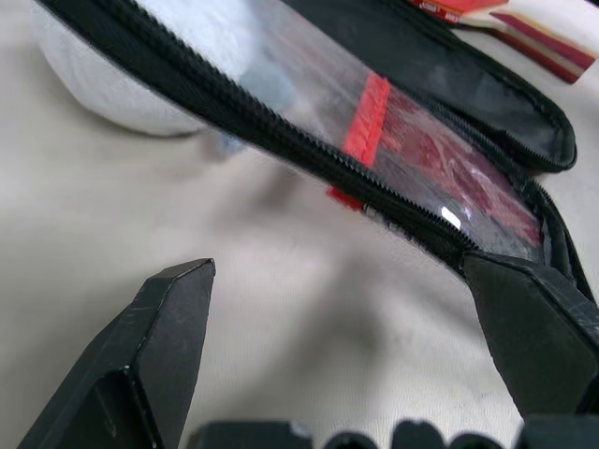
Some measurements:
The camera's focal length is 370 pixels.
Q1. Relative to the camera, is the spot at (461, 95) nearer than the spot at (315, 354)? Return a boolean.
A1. False

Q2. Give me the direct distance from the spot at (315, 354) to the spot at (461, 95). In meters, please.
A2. 0.201

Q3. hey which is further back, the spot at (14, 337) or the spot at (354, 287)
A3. spot at (354, 287)

